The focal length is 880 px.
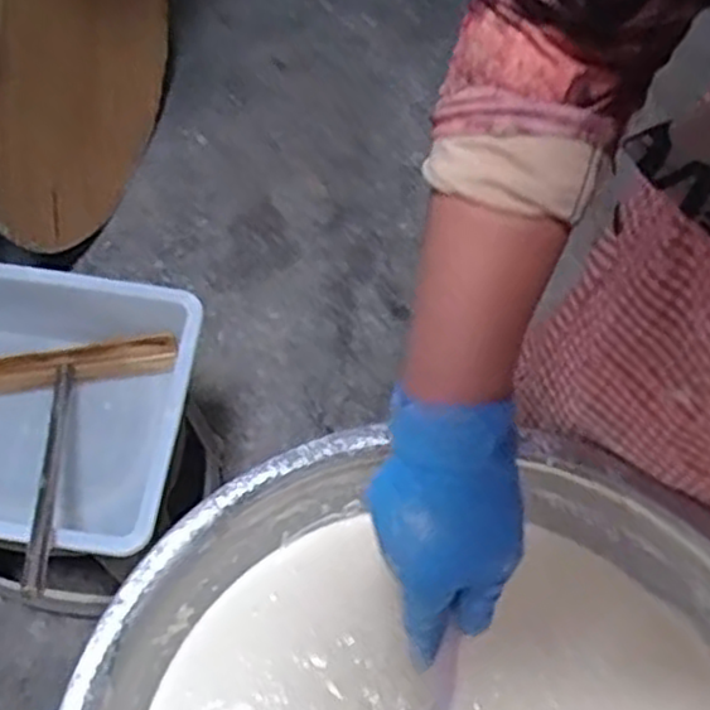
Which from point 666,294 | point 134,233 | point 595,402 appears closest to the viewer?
point 666,294

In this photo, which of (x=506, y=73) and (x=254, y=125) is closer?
(x=506, y=73)

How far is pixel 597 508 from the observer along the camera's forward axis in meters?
0.718

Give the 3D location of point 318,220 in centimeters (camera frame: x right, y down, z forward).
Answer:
(-6.4, -22.8, 147.9)

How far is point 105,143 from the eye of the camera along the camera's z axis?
138.6 centimetres

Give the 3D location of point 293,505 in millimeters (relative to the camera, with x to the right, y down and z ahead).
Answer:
(-50, 120, 700)

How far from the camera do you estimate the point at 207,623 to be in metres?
0.707

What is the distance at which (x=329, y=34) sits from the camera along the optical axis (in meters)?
1.695

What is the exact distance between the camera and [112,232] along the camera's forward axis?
1.443 m

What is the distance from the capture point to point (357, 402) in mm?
1343

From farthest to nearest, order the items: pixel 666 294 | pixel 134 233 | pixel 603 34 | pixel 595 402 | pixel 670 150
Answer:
pixel 134 233, pixel 595 402, pixel 666 294, pixel 603 34, pixel 670 150

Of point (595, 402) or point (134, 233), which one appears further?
point (134, 233)

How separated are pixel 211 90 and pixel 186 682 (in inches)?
46.51

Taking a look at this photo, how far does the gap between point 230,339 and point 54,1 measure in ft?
1.754

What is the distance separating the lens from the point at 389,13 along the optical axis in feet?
5.561

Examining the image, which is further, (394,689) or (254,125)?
(254,125)

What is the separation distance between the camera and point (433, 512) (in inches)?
16.86

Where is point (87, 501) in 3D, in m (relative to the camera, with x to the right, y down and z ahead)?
(-0.280, 0.153, 0.898)

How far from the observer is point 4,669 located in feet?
3.658

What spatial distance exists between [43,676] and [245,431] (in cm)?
42.8

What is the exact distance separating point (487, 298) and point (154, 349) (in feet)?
1.883

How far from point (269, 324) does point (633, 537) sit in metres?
0.786

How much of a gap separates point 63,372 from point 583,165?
66.8cm
